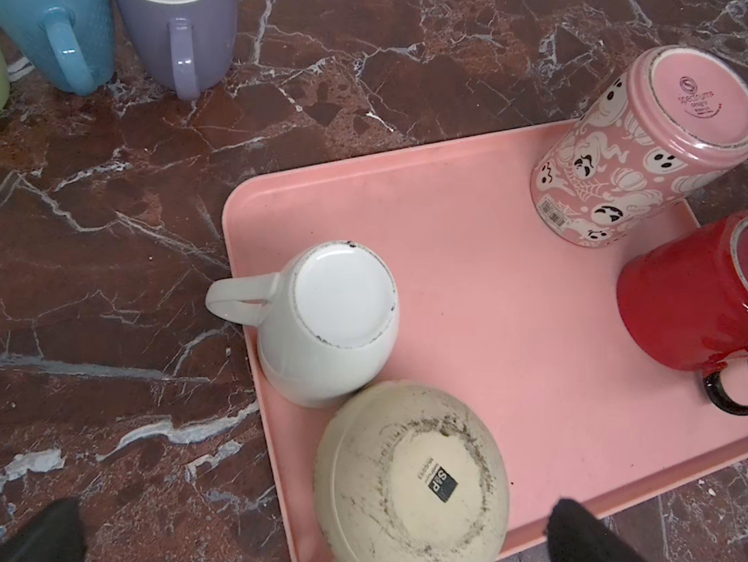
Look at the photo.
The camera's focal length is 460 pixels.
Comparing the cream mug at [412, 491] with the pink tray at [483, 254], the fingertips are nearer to the cream mug.
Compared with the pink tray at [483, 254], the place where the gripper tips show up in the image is lower.
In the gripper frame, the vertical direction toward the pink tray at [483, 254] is down.
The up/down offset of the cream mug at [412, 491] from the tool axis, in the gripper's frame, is 9.1 cm down.
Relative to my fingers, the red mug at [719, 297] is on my right.
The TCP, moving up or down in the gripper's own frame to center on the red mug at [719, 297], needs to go 5.7 cm down.
